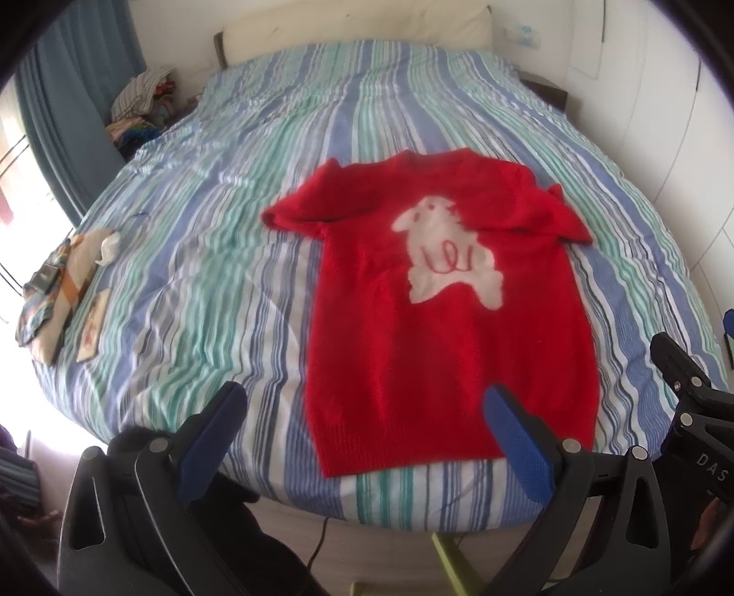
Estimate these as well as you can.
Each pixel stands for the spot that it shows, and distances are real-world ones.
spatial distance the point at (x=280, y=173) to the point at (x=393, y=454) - 0.507 meters.
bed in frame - Y.
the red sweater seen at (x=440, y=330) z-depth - 0.282 meters.
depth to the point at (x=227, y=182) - 0.513 meters.
